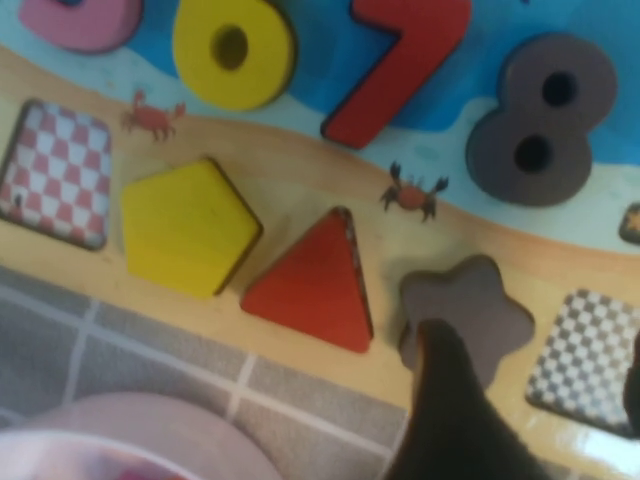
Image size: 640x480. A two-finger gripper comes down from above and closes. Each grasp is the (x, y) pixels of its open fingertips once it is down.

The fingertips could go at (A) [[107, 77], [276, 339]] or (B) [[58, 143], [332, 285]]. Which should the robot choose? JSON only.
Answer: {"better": "B", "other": "slips"}

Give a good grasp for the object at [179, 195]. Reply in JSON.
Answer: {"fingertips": [[90, 164], [284, 288]]}

